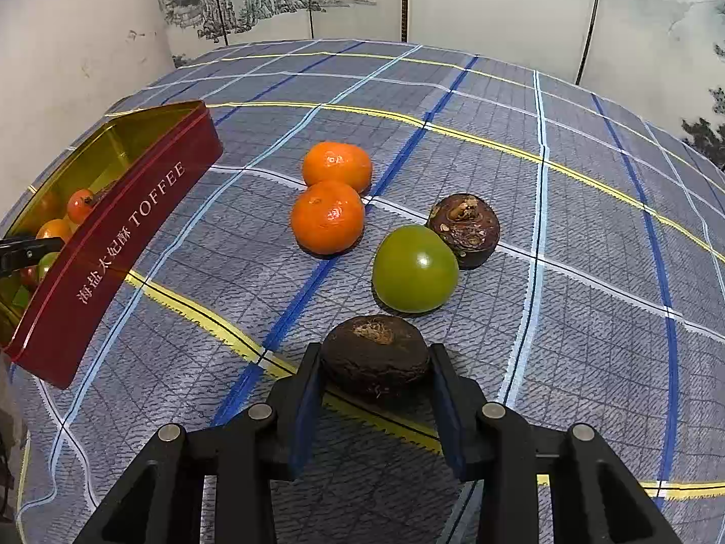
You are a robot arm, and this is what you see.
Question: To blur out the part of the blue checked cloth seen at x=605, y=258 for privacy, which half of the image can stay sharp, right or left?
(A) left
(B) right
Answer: A

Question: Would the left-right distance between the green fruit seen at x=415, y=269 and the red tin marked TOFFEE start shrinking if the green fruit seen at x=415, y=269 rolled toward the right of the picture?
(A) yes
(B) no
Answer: B

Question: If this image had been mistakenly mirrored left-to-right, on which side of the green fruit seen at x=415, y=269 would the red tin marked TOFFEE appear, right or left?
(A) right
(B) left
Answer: A

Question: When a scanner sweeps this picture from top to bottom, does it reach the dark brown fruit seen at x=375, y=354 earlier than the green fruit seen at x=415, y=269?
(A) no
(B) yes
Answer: A

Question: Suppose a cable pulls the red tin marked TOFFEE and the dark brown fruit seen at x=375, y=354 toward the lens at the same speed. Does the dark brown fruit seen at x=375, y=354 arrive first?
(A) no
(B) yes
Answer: B

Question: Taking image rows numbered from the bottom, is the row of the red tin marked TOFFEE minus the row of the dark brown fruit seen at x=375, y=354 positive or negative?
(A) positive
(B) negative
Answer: A

